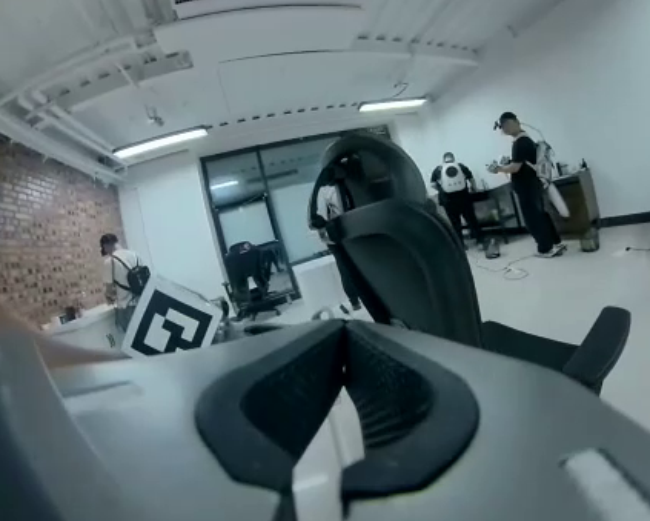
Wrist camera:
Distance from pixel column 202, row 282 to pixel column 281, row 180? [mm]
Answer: The distance is about 1996 millimeters.
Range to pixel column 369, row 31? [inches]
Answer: I'd say 65.0 inches.
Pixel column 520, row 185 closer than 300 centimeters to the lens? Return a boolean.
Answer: true
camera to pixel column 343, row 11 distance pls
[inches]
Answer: Estimated at 43.7 inches.
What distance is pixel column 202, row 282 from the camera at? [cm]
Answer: Pixel column 202, row 282 sits about 325.5 centimeters away.
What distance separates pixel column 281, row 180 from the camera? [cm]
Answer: Pixel column 281, row 180 sits about 365.1 centimeters away.
